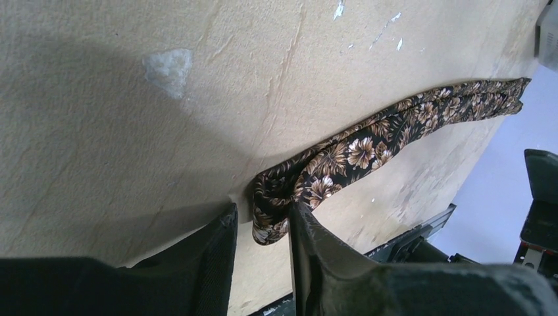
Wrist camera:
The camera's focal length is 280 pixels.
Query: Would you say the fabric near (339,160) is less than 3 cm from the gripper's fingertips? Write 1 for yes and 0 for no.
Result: 0
